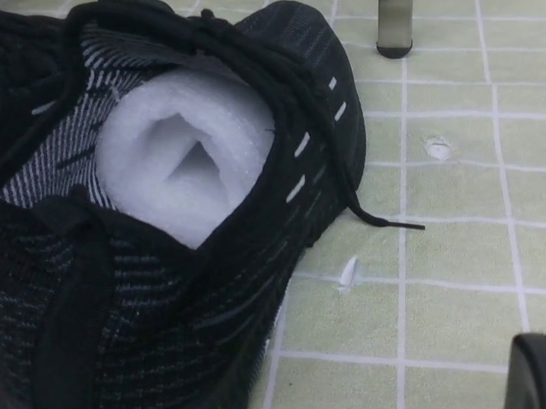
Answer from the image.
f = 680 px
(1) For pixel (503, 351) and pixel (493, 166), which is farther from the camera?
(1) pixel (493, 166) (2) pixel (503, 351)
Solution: (1) pixel (493, 166)
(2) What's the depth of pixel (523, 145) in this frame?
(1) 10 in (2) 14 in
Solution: (2) 14 in
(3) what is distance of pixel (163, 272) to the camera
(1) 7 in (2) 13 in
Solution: (1) 7 in
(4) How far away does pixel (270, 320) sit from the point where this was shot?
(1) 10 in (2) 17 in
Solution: (1) 10 in
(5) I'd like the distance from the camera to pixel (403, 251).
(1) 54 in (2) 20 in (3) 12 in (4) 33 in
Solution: (3) 12 in
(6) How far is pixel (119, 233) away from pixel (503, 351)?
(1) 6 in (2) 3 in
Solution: (1) 6 in
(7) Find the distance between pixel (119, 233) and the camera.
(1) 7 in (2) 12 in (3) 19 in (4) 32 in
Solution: (1) 7 in
